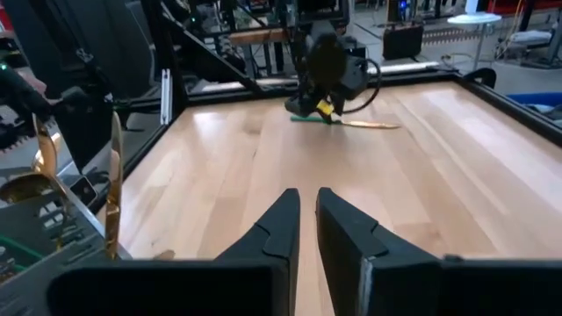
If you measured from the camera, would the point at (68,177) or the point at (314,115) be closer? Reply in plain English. The point at (68,177) sits closer.
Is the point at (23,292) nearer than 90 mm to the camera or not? no
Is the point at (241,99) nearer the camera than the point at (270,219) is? no
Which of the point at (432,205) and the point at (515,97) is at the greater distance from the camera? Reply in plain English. Farther: the point at (515,97)
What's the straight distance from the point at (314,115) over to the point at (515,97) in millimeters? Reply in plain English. They're about 2208 mm apart.
